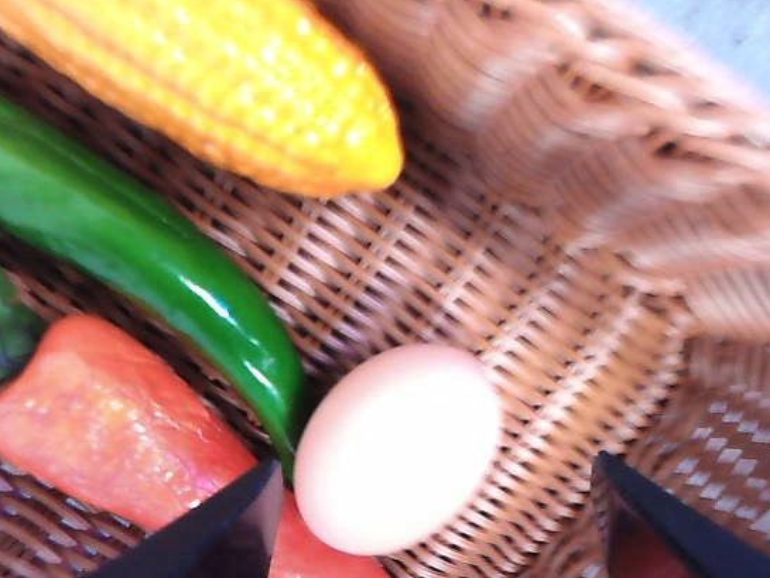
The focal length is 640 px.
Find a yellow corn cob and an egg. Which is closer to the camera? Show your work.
Yellow corn cob: pixel (218, 69), depth ≈ 12.6 cm
Egg: pixel (397, 450), depth ≈ 14.9 cm
Compare the depths: 12.6 < 14.9
Closer: yellow corn cob
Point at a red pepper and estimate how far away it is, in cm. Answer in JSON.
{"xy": [130, 438], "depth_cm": 15.8}
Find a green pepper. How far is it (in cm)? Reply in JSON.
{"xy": [146, 276], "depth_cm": 15.3}
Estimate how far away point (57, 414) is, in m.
0.154
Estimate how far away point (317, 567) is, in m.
0.173
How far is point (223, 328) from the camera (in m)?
0.158
